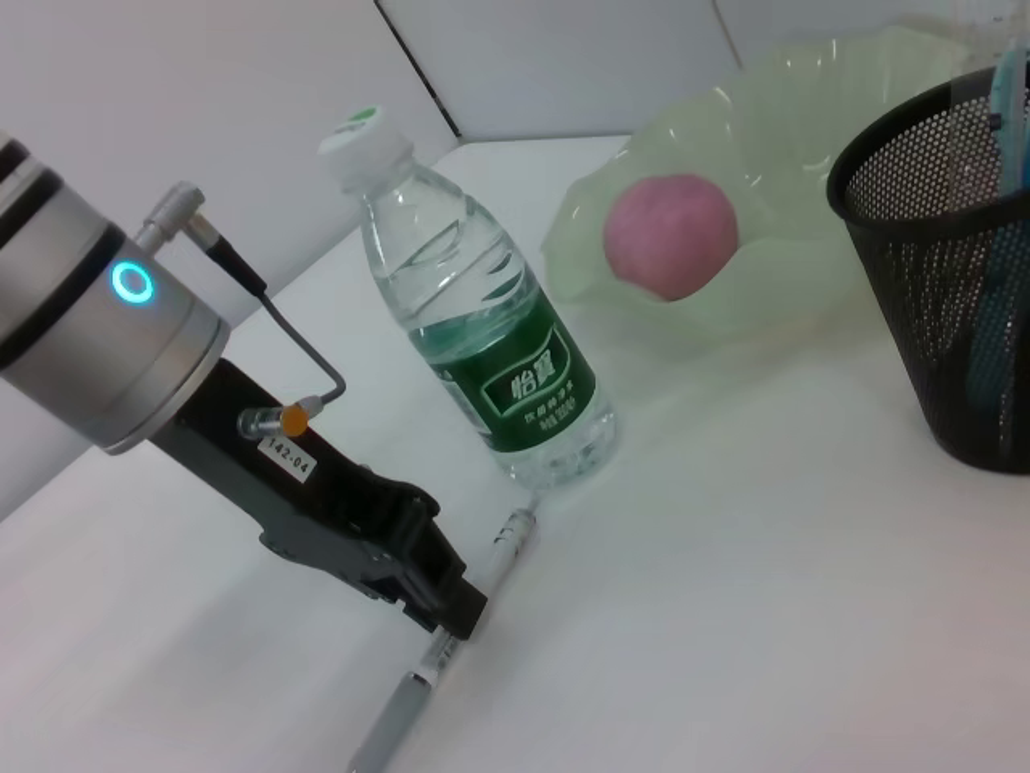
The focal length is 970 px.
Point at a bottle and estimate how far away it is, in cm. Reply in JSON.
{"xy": [456, 281], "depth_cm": 38.6}
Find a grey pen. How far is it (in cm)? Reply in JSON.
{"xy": [403, 712], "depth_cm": 37.1}
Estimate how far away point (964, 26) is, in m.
0.464
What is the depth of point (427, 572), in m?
0.352
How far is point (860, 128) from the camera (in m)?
0.508
